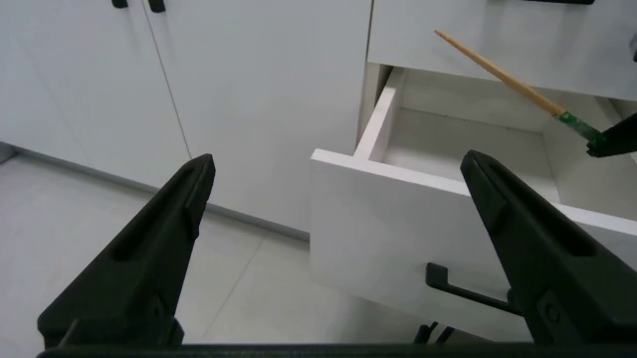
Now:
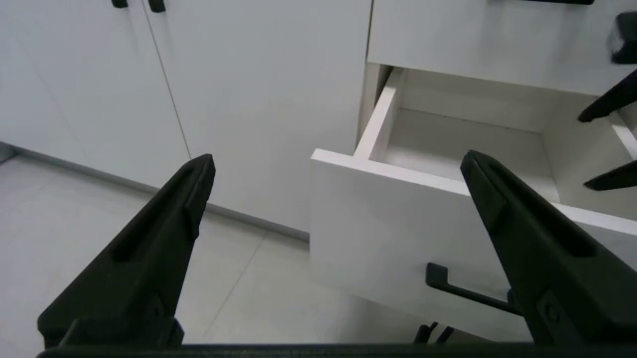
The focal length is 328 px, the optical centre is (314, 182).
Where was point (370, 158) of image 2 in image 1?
[370, 158]
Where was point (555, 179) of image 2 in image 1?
[556, 180]
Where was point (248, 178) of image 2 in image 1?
[248, 178]
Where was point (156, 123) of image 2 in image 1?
[156, 123]
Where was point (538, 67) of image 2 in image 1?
[539, 66]
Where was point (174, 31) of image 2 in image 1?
[174, 31]
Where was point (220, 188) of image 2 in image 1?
[220, 188]
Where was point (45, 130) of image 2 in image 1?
[45, 130]
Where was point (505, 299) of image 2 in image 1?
[505, 299]
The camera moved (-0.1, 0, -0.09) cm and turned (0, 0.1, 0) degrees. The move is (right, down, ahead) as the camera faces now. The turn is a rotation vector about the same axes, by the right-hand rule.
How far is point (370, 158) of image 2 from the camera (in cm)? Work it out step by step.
In image 1: (370, 158)
Lens distortion: small
With the camera's turn undone = (370, 158) rotated by (0, -0.1, 0) degrees = (369, 158)
Disparity in x = 369 - 370 = -1 px, too small to triangulate
Depth by eye ≈ 38.5 cm
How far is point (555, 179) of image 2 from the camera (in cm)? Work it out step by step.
In image 1: (556, 180)
Lens distortion: small
With the camera's turn undone = (556, 180) rotated by (0, -0.1, 0) degrees = (555, 180)
Disparity in y = 180 - 179 = 1 px, too small to triangulate
Depth by eye ≈ 53.5 cm
